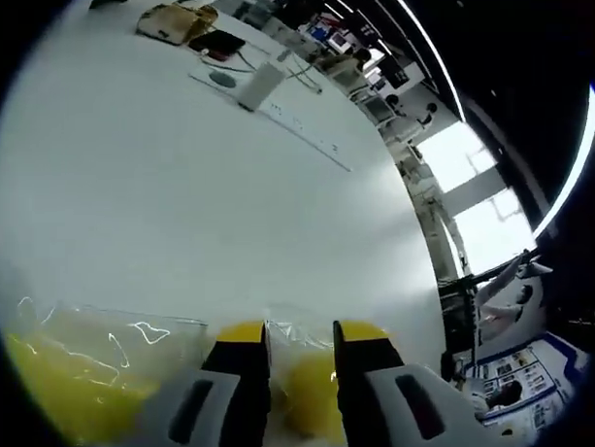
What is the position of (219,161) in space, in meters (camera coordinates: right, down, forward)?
(-0.065, -0.052, 0.159)

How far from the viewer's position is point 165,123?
13.2cm

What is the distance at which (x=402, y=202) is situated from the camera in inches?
21.64

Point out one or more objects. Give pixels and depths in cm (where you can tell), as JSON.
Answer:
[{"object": "round yellow block", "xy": [312, 406]}, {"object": "flatter yellow block", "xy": [60, 386]}, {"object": "wide white table", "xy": [181, 187], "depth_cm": 12.5}]

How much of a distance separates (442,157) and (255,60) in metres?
5.414

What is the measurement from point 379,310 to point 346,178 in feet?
0.675

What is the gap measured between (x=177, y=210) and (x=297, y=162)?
0.158 m

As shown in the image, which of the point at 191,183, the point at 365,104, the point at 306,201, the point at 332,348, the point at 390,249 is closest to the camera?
the point at 191,183

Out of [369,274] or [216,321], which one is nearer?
[216,321]

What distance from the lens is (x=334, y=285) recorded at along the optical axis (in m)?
0.192

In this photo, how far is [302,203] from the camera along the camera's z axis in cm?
21.1

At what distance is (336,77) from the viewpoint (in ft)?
6.236

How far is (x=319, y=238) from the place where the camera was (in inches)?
8.14

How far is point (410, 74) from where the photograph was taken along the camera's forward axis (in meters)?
4.330

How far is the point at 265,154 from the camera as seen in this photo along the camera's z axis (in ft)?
0.668

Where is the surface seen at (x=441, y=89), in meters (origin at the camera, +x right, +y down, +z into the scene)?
(4.175, -3.951, 3.934)

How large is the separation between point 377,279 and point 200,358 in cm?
23.4

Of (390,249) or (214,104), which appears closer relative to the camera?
(214,104)
